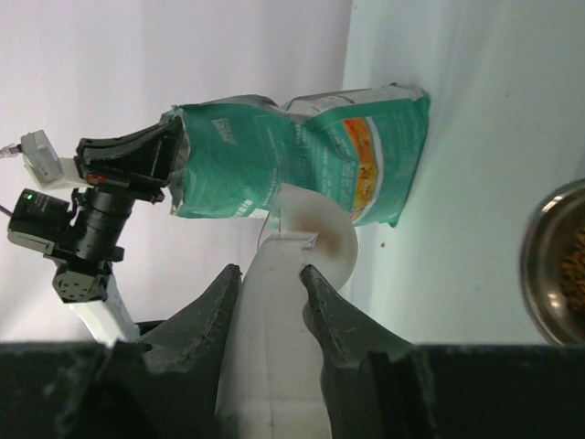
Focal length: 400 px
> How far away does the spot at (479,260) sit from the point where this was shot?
45.8 centimetres
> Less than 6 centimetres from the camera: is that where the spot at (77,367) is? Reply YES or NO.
YES
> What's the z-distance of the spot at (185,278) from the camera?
100.7 centimetres
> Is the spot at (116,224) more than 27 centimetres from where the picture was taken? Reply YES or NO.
YES
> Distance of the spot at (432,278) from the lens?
54.7 centimetres
